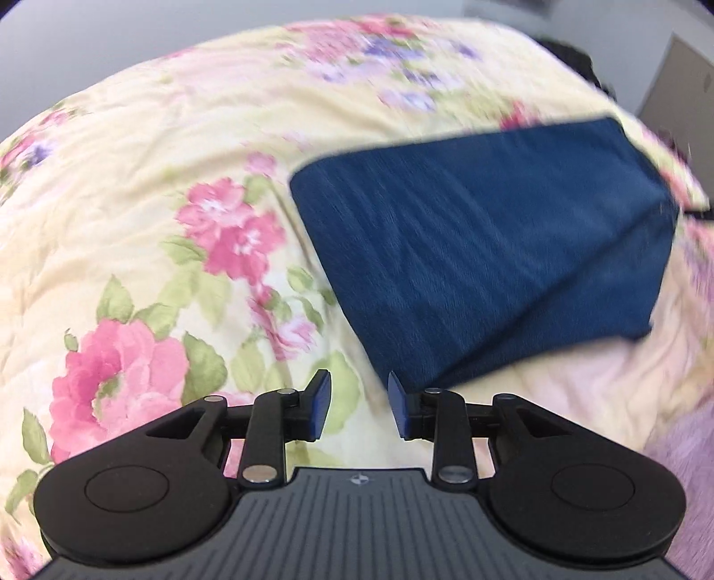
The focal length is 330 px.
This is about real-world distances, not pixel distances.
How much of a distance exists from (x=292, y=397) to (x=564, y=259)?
0.25 m

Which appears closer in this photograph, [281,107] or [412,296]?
[412,296]

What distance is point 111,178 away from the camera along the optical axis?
0.28 metres

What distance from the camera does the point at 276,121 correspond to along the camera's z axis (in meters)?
0.34

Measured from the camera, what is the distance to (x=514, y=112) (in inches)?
15.23

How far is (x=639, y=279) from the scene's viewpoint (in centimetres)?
23.5

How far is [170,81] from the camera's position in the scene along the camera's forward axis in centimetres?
41.6

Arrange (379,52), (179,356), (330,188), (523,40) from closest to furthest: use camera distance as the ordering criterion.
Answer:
(179,356) → (330,188) → (379,52) → (523,40)

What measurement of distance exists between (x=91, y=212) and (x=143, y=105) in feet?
0.80

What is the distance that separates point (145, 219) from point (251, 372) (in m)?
0.19

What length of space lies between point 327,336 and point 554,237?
211 millimetres

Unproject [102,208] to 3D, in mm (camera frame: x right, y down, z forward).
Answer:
(-268, -94, 264)

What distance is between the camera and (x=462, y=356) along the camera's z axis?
207mm

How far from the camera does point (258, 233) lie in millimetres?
264

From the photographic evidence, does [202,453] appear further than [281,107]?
No

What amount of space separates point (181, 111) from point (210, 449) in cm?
45.9

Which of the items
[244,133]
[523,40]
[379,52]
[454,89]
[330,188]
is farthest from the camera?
[523,40]

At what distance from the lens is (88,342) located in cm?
20.1

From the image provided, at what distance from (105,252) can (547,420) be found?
1.100ft

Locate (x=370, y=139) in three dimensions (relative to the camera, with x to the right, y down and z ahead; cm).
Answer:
(1.2, -16.9, 32.8)

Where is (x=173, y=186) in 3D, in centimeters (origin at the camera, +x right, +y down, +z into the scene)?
(-18.5, -11.2, 28.3)

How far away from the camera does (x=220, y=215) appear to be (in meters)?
0.27

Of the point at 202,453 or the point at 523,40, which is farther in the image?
the point at 523,40
